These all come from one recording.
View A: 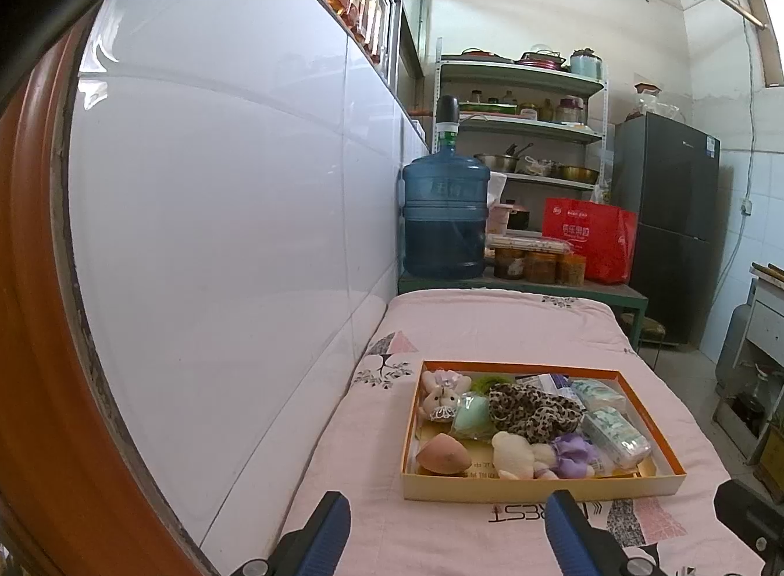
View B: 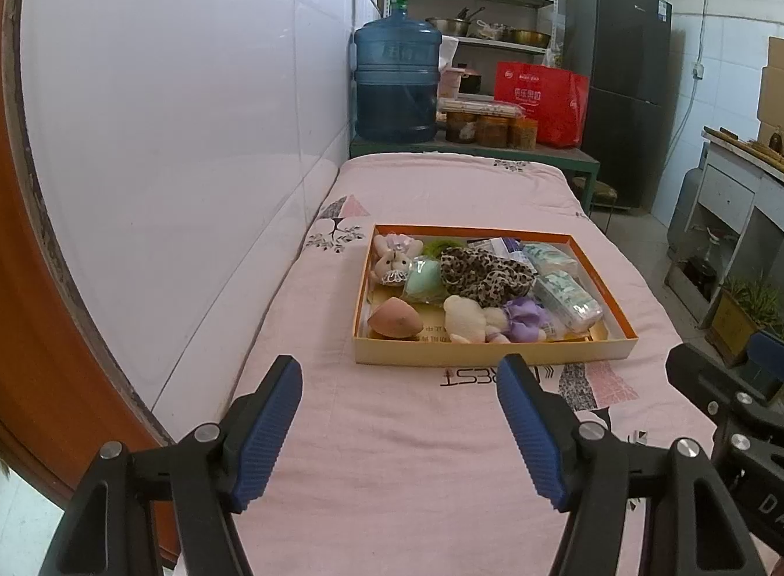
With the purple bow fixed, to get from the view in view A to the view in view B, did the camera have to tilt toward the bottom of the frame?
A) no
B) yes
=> B
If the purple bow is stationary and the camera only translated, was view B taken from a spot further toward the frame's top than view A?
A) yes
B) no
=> B
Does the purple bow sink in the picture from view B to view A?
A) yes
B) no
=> A
